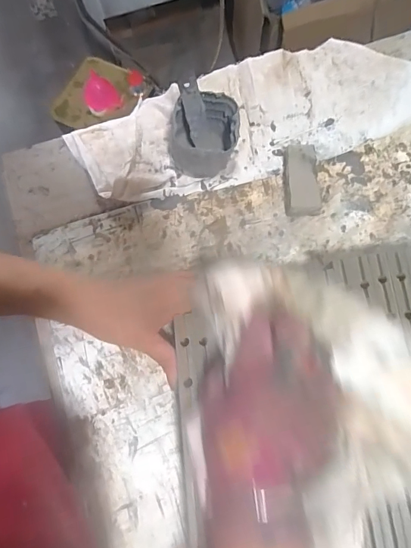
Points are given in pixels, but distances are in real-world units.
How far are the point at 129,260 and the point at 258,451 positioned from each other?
234 mm

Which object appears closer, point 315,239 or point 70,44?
point 315,239

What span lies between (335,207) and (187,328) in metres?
0.206

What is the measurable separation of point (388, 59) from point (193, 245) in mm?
295

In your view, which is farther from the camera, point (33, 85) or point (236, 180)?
point (33, 85)

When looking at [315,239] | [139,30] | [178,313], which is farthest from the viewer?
[139,30]

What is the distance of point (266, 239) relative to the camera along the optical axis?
40.0cm

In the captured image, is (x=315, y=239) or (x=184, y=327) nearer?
(x=184, y=327)

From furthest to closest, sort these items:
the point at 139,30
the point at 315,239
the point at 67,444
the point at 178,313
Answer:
the point at 139,30
the point at 315,239
the point at 67,444
the point at 178,313

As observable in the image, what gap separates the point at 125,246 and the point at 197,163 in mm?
111

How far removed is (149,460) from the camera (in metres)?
0.352

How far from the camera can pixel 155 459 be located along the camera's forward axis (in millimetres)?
353

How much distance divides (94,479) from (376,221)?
366 mm

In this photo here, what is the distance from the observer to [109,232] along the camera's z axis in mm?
410

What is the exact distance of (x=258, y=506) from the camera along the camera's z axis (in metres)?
0.228

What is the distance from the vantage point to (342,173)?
0.415m

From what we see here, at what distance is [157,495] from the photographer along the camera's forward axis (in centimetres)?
34.5

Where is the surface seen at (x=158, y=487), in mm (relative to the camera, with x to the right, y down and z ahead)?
(-41, 189, 347)

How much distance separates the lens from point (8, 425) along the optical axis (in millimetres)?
247

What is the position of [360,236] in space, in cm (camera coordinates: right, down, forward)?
(15.7, -3.8, 39.7)

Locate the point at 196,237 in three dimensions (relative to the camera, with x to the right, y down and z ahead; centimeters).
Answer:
(-0.9, -3.8, 40.3)

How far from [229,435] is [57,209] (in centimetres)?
30.0

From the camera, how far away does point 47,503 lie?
25.0 cm
